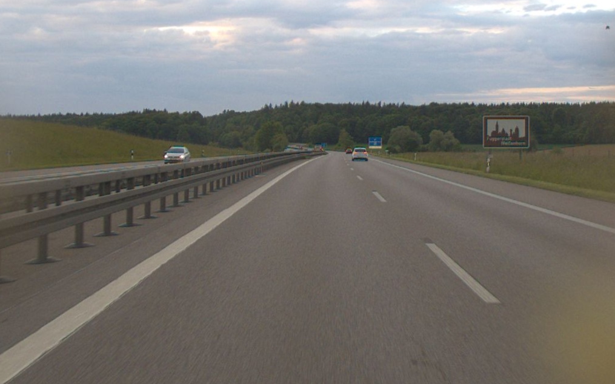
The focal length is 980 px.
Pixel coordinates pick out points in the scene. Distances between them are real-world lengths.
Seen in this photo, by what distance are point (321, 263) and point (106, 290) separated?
332cm

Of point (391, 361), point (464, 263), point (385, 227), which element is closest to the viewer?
point (391, 361)

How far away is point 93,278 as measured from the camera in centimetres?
1145

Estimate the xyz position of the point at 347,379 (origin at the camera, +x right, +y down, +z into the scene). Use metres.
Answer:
(0.27, 1.18, 6.51)

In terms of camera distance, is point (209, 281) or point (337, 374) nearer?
point (337, 374)

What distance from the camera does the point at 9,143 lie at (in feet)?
255

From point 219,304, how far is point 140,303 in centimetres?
75

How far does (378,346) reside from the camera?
7.59 m

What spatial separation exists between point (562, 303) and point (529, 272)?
255 centimetres

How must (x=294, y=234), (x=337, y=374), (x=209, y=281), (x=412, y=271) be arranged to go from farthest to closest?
1. (x=294, y=234)
2. (x=412, y=271)
3. (x=209, y=281)
4. (x=337, y=374)

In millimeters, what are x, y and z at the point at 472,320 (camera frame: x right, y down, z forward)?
(1469, 1087, 8708)

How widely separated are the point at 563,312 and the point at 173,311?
3.67 m

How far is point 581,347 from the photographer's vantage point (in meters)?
7.62

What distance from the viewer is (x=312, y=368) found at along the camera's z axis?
6.91m

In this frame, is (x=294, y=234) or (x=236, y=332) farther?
(x=294, y=234)

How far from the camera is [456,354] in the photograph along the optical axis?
24.1 ft

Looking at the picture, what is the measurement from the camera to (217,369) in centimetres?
684

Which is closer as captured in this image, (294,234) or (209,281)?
(209,281)

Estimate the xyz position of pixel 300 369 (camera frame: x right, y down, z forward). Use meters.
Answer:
(-0.04, 1.16, 6.81)

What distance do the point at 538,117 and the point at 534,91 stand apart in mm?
1672

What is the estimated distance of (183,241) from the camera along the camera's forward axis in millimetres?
15583

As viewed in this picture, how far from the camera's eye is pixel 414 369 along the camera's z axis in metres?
6.84

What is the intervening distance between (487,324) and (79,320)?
139 inches
